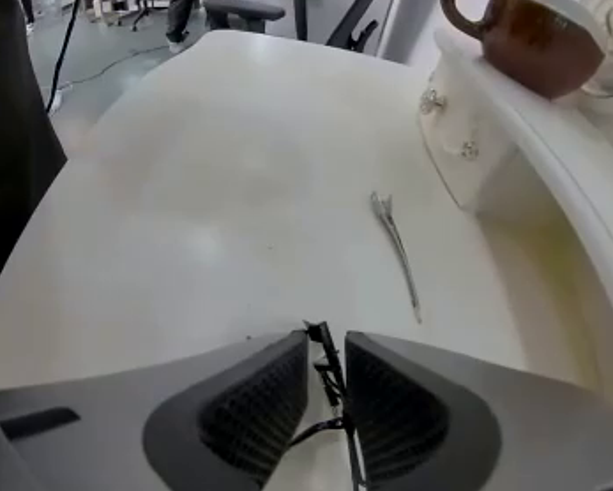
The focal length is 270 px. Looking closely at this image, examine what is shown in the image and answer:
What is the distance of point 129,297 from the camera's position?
0.126 m

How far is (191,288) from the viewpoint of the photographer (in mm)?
134

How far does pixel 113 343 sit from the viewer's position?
114 mm

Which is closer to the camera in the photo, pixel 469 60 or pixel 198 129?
pixel 469 60

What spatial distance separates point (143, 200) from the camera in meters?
0.155

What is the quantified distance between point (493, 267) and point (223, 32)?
441mm

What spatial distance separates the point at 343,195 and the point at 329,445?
14.4cm

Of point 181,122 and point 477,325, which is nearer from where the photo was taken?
point 477,325

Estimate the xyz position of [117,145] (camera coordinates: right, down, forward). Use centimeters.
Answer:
(-14.7, -7.2, 17.4)

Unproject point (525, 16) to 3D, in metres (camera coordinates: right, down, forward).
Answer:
(0.144, -0.146, 0.102)

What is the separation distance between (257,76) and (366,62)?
170mm

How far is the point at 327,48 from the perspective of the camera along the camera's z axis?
1.052 ft

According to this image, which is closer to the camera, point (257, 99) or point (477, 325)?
point (477, 325)

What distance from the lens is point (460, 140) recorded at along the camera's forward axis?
0.173 metres

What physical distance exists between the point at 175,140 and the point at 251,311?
5.67 inches

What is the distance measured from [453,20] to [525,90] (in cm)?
7.8

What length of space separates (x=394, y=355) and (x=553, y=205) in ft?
0.618

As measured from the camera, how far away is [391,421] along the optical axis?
0.081 meters

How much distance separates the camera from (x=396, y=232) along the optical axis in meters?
0.168

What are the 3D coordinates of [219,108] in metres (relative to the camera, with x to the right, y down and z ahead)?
(-0.079, -0.119, 0.212)

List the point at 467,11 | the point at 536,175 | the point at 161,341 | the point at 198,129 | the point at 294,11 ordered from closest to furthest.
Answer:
the point at 161,341 → the point at 536,175 → the point at 198,129 → the point at 467,11 → the point at 294,11

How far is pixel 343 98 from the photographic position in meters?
0.249

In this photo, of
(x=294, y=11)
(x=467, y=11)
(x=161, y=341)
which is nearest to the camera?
(x=161, y=341)
